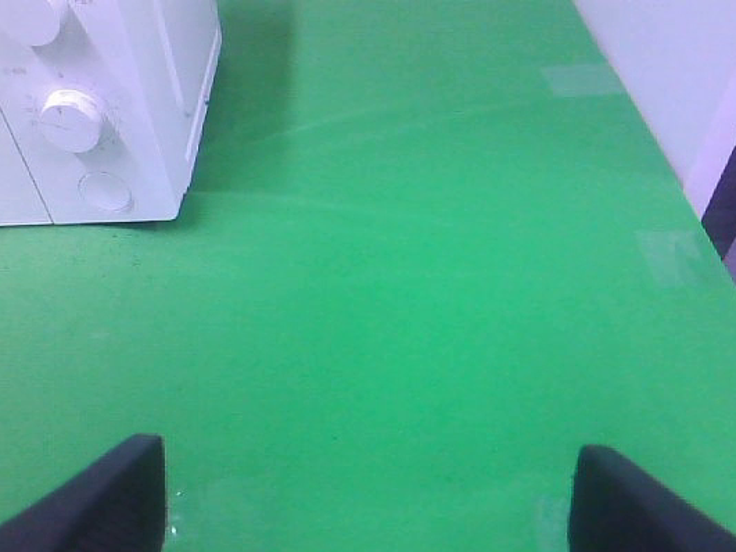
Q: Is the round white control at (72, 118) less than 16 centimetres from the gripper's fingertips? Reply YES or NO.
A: NO
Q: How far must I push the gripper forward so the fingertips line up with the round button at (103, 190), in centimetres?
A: 39.2 centimetres
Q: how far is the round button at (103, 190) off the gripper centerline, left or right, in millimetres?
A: left 184 millimetres
